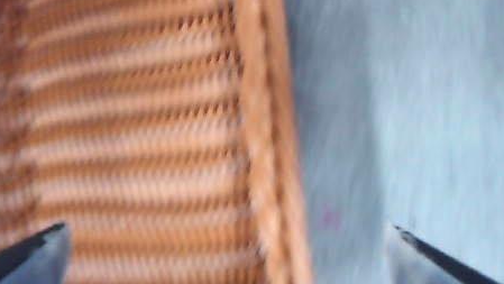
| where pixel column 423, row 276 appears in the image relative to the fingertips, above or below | below |
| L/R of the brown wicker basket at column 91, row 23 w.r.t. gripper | left |
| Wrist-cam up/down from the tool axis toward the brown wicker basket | up |
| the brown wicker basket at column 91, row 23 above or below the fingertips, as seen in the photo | above |
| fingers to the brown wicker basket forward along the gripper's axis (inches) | 6.1 |
